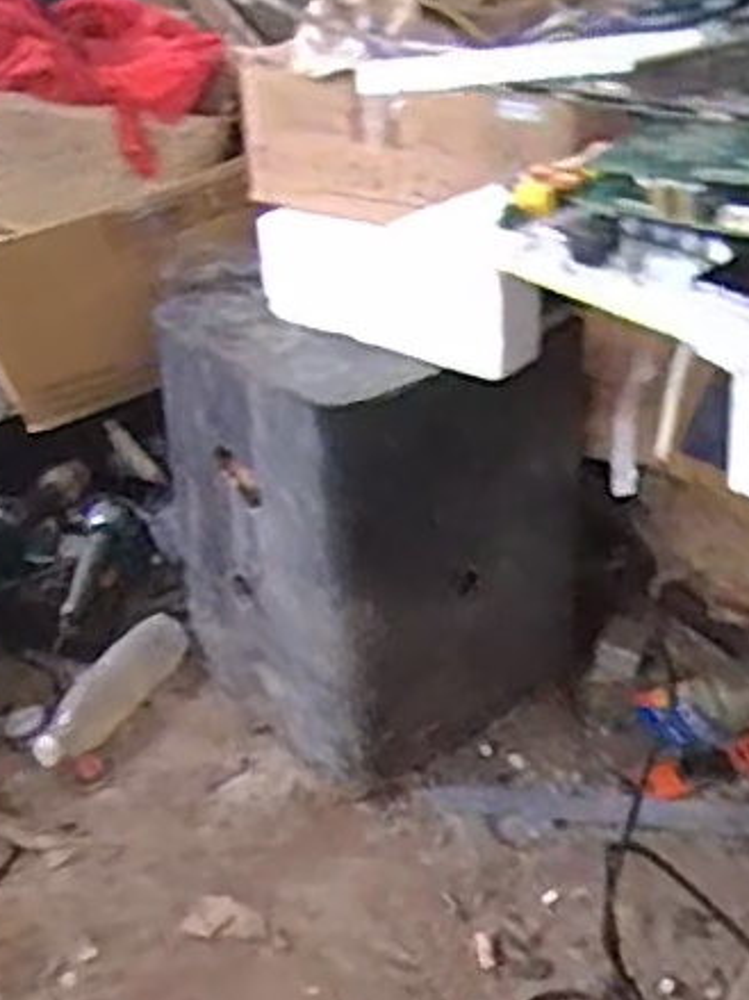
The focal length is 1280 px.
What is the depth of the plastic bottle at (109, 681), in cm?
129.7
